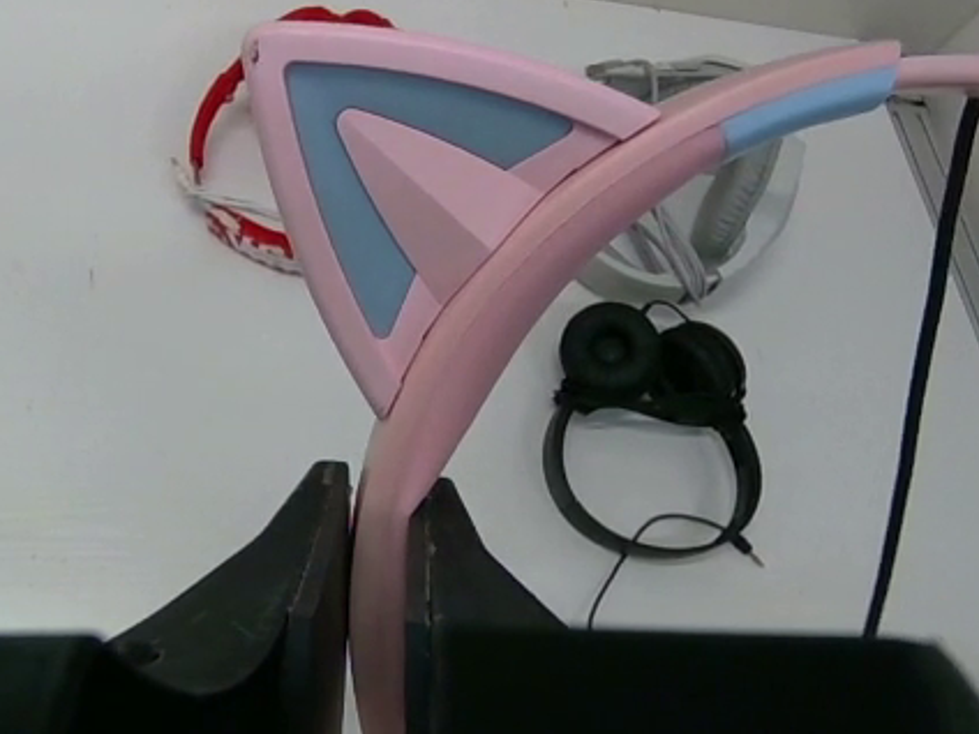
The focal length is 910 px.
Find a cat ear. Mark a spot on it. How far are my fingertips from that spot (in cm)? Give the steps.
Where the fingertips would meet: pixel (383, 488), depth ≈ 14.9 cm
Cat ear: pixel (412, 146), depth ≈ 10.9 cm
Ahead = object depth - fingertip depth = 10.9 - 14.9 = -4.0 cm
Right of the fingertips ≈ 0.5 cm
Down from the fingertips ≈ -4.6 cm
Straight-line distance = √(ahead² + right² + down²) = √((-4.0)² + 0.5² + (-4.6)²) = 6.1 cm
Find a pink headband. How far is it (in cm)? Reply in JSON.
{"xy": [495, 234], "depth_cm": 11.1}
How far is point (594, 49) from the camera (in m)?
0.794
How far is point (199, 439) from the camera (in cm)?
55.4
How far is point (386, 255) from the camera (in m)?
0.113
